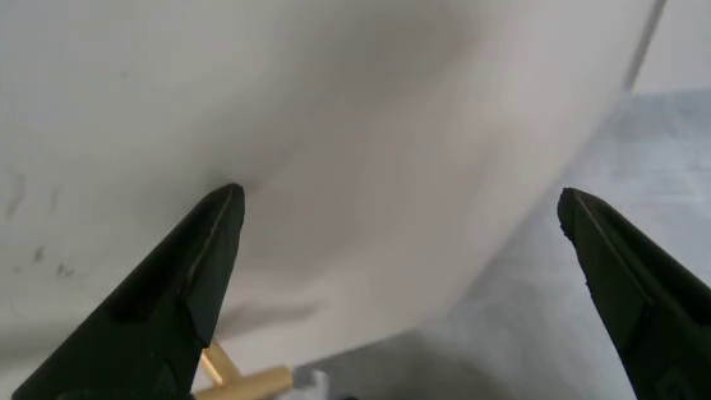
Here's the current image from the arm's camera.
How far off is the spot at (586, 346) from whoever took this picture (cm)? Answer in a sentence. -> Seen from the camera, the spot at (586, 346) lies at a depth of 58.2 cm.
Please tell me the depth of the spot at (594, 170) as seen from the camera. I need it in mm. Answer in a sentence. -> The z-distance from the camera to the spot at (594, 170) is 625 mm.
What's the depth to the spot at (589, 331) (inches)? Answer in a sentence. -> From the lens, the spot at (589, 331) is about 23.0 in away.
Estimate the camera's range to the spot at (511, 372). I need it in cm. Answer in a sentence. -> The spot at (511, 372) has a depth from the camera of 62.3 cm.
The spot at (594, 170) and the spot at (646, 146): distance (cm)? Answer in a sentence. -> In the real scene, the spot at (594, 170) and the spot at (646, 146) are separated by 7.8 cm, point to point.
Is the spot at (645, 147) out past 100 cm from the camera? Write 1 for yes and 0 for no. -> 0
